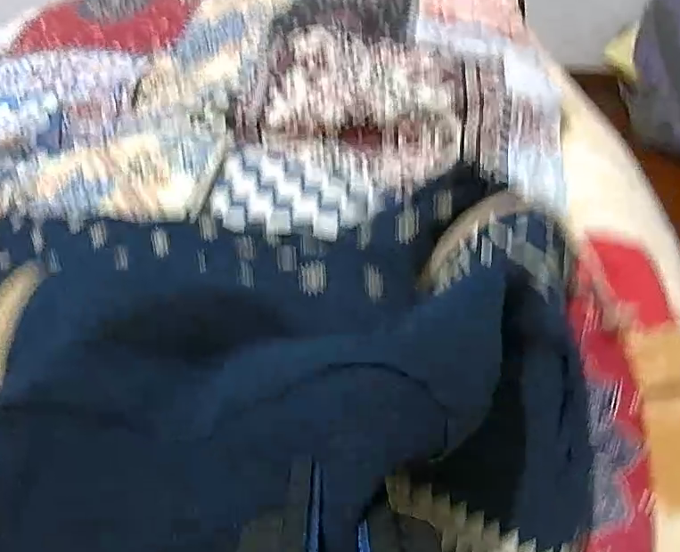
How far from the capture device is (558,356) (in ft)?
0.525

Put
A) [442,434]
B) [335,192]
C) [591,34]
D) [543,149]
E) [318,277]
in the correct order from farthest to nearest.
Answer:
[591,34] → [543,149] → [335,192] → [318,277] → [442,434]

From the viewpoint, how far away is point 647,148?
1.125 meters

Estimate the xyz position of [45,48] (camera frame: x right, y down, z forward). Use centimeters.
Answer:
(-36.2, -29.5, 57.5)

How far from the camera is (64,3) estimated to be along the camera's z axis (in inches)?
24.63

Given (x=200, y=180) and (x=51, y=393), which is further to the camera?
(x=200, y=180)

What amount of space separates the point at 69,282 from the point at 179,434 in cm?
7.5

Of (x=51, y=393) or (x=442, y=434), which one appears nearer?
(x=442, y=434)

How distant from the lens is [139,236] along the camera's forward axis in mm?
275

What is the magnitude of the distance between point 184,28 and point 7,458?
0.587 metres

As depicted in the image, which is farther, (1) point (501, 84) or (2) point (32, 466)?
(1) point (501, 84)

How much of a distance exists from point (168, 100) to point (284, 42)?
0.125 metres

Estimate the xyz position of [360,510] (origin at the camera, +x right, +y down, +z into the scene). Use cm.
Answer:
(0.4, 4.2, 9.3)

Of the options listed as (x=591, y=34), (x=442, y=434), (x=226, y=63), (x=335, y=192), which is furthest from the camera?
(x=591, y=34)

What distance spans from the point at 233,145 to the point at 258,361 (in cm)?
24.8

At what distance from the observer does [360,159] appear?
0.389 meters

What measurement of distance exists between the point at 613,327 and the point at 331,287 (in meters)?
0.142

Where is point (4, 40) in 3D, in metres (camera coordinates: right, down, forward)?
(-0.437, -0.328, 0.585)

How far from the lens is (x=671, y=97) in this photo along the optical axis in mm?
1035

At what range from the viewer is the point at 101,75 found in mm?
552

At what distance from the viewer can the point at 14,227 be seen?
303 millimetres

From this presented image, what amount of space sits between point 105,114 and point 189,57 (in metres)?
0.109

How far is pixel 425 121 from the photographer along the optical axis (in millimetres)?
415
